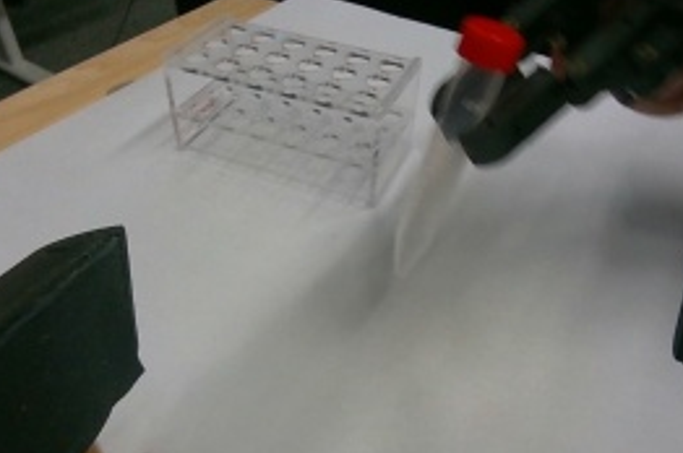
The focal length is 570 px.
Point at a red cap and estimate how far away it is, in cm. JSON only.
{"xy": [491, 40], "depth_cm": 18.8}
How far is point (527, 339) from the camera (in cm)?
30.4
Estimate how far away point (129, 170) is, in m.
0.396
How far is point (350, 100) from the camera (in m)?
0.346
